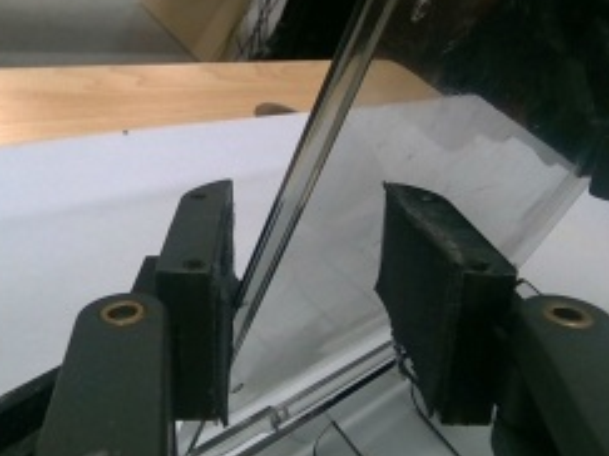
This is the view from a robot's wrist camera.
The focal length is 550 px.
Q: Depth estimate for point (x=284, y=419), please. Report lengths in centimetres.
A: ~14.6 centimetres.
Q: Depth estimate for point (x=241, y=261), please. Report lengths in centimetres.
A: ~24.9 centimetres.
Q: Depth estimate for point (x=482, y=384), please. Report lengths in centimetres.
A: ~7.9 centimetres.
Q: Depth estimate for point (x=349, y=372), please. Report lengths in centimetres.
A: ~16.9 centimetres.
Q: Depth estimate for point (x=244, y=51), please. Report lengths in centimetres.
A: ~176.3 centimetres.
